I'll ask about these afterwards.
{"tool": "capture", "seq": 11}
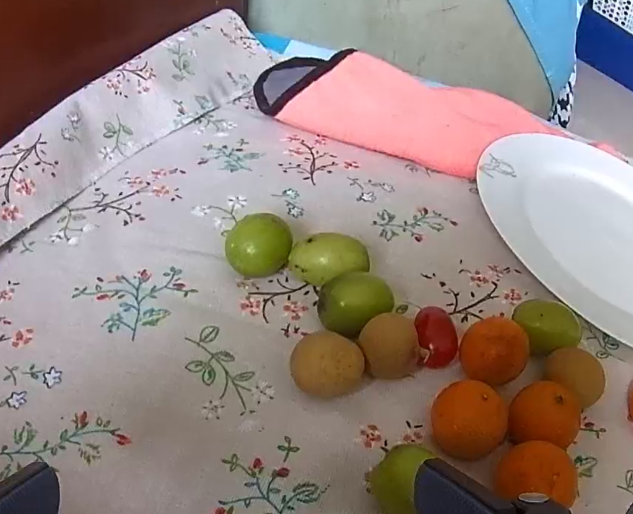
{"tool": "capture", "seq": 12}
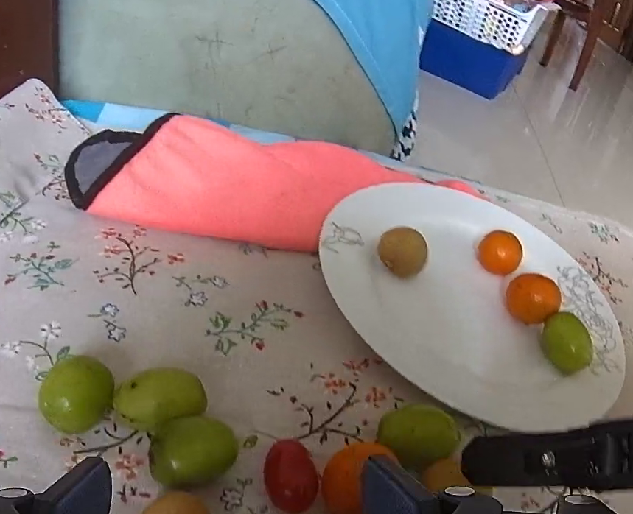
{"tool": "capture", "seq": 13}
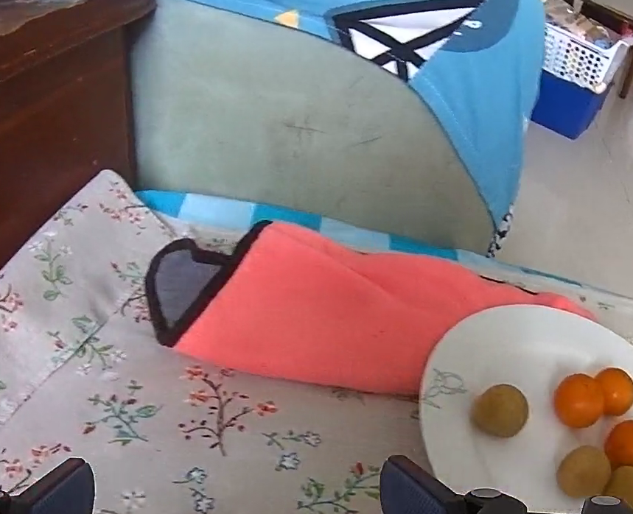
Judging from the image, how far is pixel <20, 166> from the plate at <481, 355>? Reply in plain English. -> 12.0 inches
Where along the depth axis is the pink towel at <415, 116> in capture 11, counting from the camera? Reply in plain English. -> Around 14.7 inches.
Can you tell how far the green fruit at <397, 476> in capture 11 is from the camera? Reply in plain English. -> 7.0 inches, roughly.
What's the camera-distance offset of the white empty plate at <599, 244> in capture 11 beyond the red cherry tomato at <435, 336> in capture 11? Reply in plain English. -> Approximately 3.5 inches.
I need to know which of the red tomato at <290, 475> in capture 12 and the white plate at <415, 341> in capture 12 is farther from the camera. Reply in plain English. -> It's the white plate.
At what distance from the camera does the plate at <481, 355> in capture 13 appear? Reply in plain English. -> It's roughly 12.5 inches from the lens.
